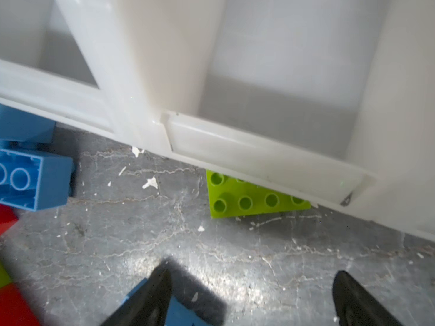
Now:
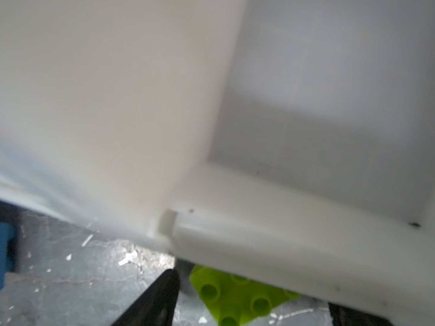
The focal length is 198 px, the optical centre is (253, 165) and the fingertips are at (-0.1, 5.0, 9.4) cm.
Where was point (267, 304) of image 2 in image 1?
[249, 203]
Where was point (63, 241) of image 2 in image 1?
[106, 172]
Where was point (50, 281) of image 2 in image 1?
[96, 202]
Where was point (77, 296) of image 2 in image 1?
[113, 213]
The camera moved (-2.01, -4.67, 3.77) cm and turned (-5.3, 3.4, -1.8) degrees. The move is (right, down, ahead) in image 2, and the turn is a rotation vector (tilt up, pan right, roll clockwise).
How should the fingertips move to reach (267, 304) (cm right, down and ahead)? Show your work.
Same point in image 1: (249, 203)
Lens distortion: small
Without the rotation = (249, 203) rotated by (5.3, -3.4, 1.8) degrees = (236, 184)
Disparity in y = 184 - 304 = -120 px
Pixels from centre = 184 - 165 = 19 px
Depth = (focal length × move down - pixels from centre × move ahead) / disparity = (198 × (-4.67) - 19 × 3.77) / (-120) = (-924.66 - 71.63) / (-120) = -996.29 / (-120) = 8.3 cm
Right of the camera ≈ 0.6 cm
Down from the camera ≈ 5.4 cm
Offset = (right, down, depth) - fingertips = (0.6, 5.4, 8.3) - (-0.1, 5.0, 9.4) = (0.7, 0.4, -1.1) cm
Between the fingers? yes
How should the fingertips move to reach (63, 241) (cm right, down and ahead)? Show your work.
Same point in image 1: (106, 172)
Lens distortion: small
Without the rotation = (106, 172) rotated by (5.3, -3.4, 1.8) degrees = (87, 149)
Disparity in y = 149 - 241 = -92 px
Pixels from centre = 149 - 165 = -16 px
Depth = (focal length × move down - pixels from centre × move ahead) / disparity = (198 × (-4.67) - (-16) × 3.77) / (-92) = (-924.66 - (-60.32)) / (-92) = -864.34 / (-92) = 9.4 cm
Right of the camera ≈ -9.0 cm
Down from the camera ≈ 3.4 cm
Offset = (right, down, depth) - fingertips = (-9.0, 3.4, 9.4) - (-0.1, 5.0, 9.4) = (-8.9, -1.6, 0.0) cm
Between the fingers? no
